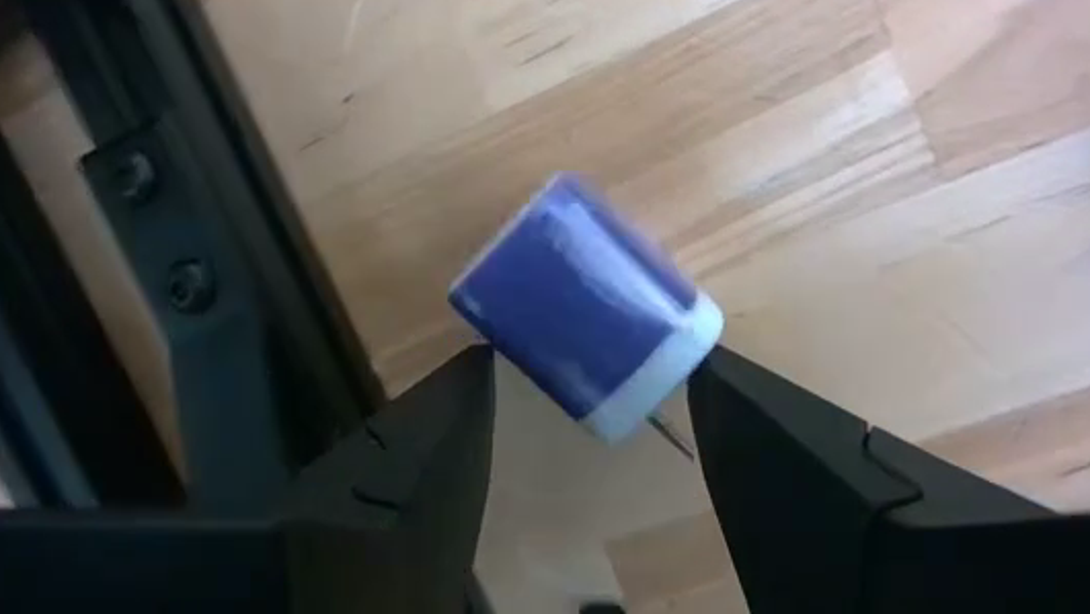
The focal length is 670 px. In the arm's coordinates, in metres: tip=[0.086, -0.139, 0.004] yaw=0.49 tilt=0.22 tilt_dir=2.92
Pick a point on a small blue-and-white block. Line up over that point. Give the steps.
Small blue-and-white block: at (581, 304)
Spot straight below the gripper: (596, 368)
Gap right in the picture ≈ 0.000 m
Gap up in the picture ≈ 0.016 m
Picture right, in the arm's axes = (cos(yaw), sin(yaw)) = (cos(0.49), sin(0.49)) = (0.882, 0.471)
Picture up, in the arm's axes = (-sin(yaw), cos(yaw)) = (-0.471, 0.882)
Move = gap right × picture right + gap up × picture up = 0.000 × (0.882, 0.471) + 0.016 × (-0.471, 0.882) = (-0.008, 0.014) m
Goal = tip + move = (0.086, -0.139) + (-0.008, 0.014) = (0.078, -0.125) m
Distance to move = √((-0.008)² + 0.014²) = 0.016 m
Already lined up (within 0.02 m)? 0.016 < 0.02, so yes
